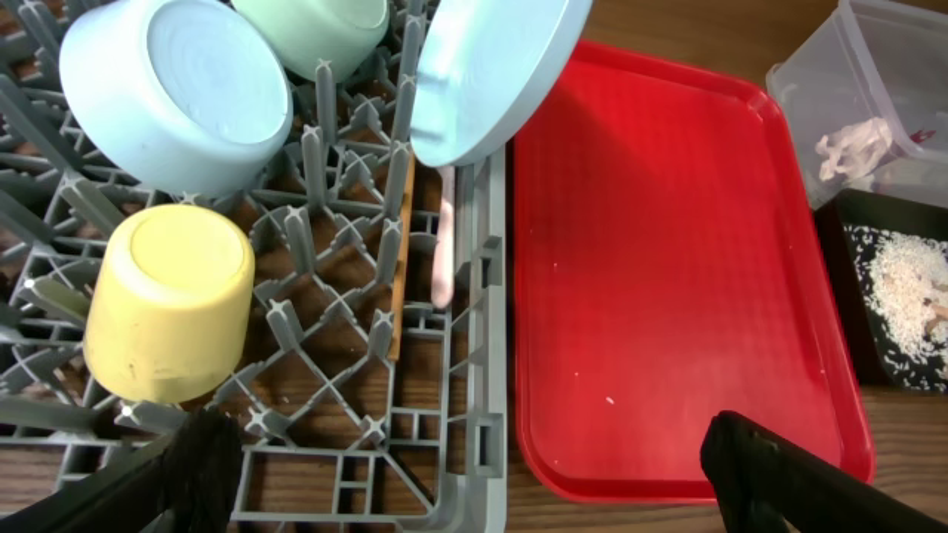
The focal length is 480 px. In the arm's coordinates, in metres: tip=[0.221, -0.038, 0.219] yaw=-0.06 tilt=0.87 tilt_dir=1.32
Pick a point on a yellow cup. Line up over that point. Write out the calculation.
Yellow cup: pixel (168, 301)
Going straight down, the gripper lands at: (390, 456)
Gap right in the picture: about -0.103 m
Gap up in the picture: about 0.056 m
Picture right, in the arm's axes = (cos(yaw), sin(yaw)) = (cos(-0.06), sin(-0.06)) = (0.998, -0.060)
Picture up, in the arm's axes = (-sin(yaw), cos(yaw)) = (0.060, 0.998)
Move = gap right * picture right + gap up * picture up = -0.103 * (0.998, -0.060) + 0.056 * (0.060, 0.998) = (-0.099, 0.062) m
Goal = tip + move = (0.221, -0.038) + (-0.099, 0.062) = (0.122, 0.024) m
Length of the move = sqrt((-0.099)^2 + 0.062^2) = 0.117 m
Already lined up (within 0.02 m)? 0.117 >= 0.02, so no
